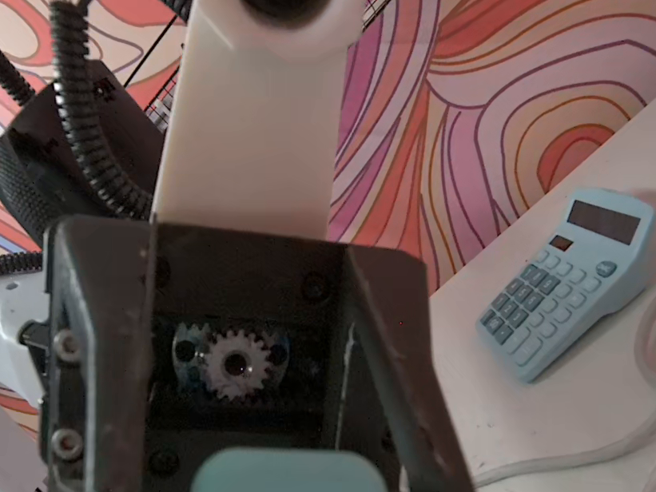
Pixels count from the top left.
The distance of the surface at x=69, y=373 from the surface at x=240, y=234 is about 2.0 in.
The surface at x=350, y=174 is at a depth of 27.6 in.
From where the picture was taken, the surface at x=240, y=234 is about 5.5 in away.
Of the surface at x=17, y=24 and the surface at x=69, y=373, the camera is closer to the surface at x=69, y=373.
Of the surface at x=411, y=30 and the surface at x=252, y=324, the one in front from the camera's view is the surface at x=252, y=324.
